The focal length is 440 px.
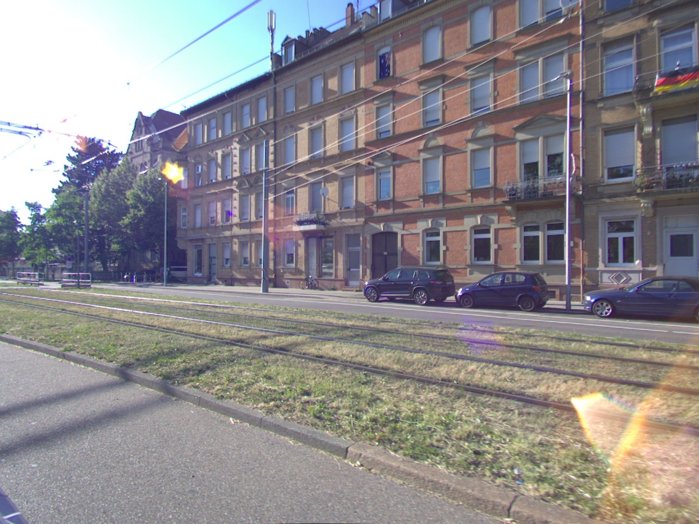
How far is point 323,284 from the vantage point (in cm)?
2939

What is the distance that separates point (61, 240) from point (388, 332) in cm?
6027

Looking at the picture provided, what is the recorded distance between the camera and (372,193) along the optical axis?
26.9 m

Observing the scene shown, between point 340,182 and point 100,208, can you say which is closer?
point 340,182

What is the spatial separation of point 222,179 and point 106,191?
68.0ft

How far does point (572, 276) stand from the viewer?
2011 centimetres

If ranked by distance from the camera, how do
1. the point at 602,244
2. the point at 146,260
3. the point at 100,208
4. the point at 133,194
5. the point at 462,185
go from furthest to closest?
the point at 146,260 > the point at 100,208 > the point at 133,194 > the point at 462,185 > the point at 602,244

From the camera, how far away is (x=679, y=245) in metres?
18.6

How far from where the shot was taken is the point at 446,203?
23.9 m

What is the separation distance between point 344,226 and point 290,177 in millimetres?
6590

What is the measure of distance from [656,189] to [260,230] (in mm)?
24559

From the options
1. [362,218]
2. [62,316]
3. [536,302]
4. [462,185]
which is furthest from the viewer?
[362,218]

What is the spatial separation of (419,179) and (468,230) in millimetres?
4109

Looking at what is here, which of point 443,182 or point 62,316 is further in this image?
point 443,182

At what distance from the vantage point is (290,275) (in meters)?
31.5

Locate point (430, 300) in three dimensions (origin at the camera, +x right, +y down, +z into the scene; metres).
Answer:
(3.56, 1.64, 19.58)

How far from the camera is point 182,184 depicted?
138ft

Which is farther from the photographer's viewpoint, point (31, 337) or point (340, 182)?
point (340, 182)

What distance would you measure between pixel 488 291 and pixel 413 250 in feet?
25.1

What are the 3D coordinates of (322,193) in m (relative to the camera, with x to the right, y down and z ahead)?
(-1.84, -4.45, 29.08)

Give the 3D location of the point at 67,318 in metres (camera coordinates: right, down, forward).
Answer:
(-7.69, 1.51, 11.44)

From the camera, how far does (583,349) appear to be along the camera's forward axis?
7.57 metres

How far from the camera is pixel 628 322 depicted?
14.9 meters
